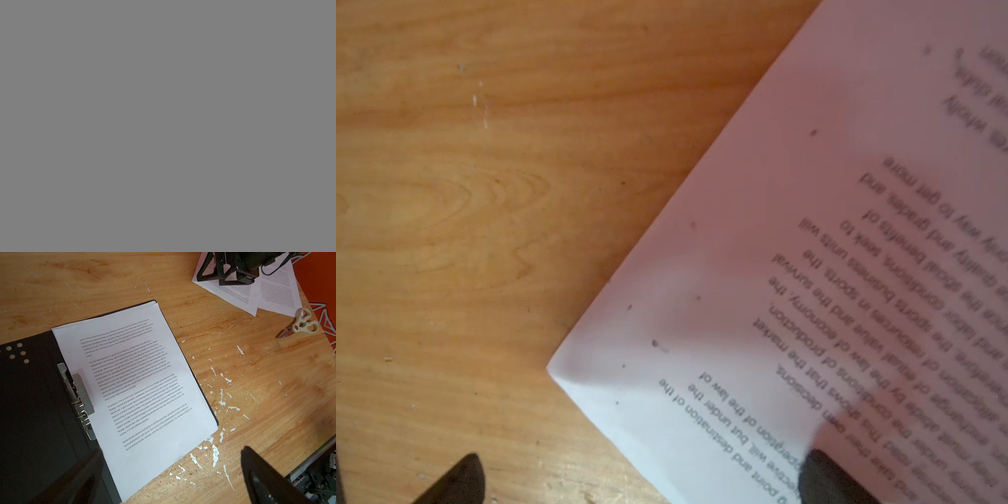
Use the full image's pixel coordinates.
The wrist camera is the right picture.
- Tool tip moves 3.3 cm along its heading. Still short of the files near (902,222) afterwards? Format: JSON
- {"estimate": false}
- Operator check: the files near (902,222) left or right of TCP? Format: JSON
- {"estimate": "right"}
